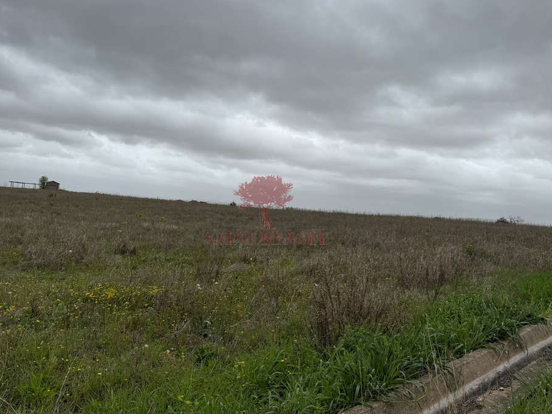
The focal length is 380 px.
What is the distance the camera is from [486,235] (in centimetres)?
1815

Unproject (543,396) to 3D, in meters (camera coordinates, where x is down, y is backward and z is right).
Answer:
(1.65, -3.34, 2.32)

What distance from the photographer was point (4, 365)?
3.42 metres

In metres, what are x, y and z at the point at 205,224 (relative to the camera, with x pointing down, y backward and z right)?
(0.81, -17.48, -3.25)

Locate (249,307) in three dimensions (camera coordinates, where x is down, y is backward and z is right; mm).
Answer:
(1492, -5592, -400)

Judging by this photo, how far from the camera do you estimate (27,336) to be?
163 inches

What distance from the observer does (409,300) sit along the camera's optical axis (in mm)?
5910

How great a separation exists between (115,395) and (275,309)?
2.72 m

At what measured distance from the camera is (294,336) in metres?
4.40

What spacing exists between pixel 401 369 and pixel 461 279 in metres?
5.09

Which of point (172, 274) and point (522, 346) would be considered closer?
point (522, 346)

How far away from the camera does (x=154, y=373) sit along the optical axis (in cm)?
352

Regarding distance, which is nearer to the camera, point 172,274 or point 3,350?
point 3,350

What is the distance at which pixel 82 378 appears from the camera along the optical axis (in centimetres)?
338

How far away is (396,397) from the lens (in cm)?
320

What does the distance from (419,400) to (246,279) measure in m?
4.49

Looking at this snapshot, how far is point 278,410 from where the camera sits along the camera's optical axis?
112 inches

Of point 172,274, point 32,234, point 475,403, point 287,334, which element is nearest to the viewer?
point 475,403

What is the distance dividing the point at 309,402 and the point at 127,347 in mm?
2235

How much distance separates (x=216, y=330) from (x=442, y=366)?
2.57 m

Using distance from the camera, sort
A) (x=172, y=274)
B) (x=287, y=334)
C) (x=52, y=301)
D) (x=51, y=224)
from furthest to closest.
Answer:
1. (x=51, y=224)
2. (x=172, y=274)
3. (x=52, y=301)
4. (x=287, y=334)

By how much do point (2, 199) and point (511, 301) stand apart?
2658cm
